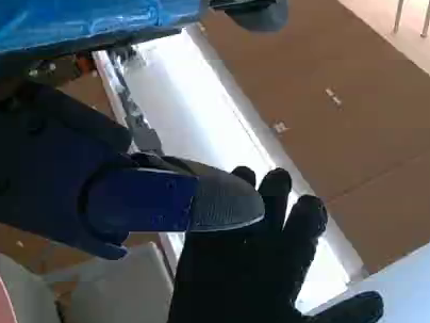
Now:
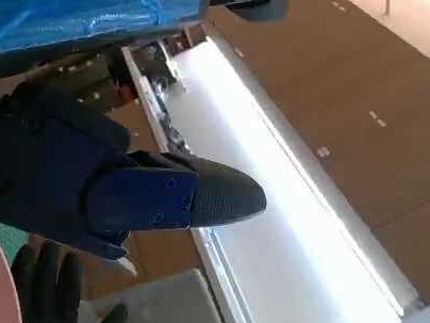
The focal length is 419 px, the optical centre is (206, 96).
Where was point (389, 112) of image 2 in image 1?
[344, 89]
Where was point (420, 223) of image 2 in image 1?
[369, 196]
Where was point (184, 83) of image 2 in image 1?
[144, 56]
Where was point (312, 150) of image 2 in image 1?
[269, 126]
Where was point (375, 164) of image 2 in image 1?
[329, 140]
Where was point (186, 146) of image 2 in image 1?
[145, 120]
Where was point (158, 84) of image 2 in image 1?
[117, 57]
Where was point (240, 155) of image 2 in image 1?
[198, 129]
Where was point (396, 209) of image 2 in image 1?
[347, 183]
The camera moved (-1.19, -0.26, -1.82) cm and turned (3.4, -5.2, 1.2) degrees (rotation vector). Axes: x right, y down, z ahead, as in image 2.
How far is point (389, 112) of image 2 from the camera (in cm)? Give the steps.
In image 1: (344, 89)
Lens distortion: small
Without the rotation = (344, 89) rotated by (-3.4, 5.2, -1.2) degrees = (388, 111)
Parallax in x = 388 - 389 = -1 px, too small to triangulate
Estimated depth: about 221.7 cm
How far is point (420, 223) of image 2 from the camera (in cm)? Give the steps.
In image 1: (369, 196)
Lens distortion: small
Without the rotation = (369, 196) rotated by (-3.4, 5.2, -1.2) degrees = (420, 223)
Parallax in x = 420 - 420 = 0 px, too small to triangulate
Estimated depth: about 175.1 cm
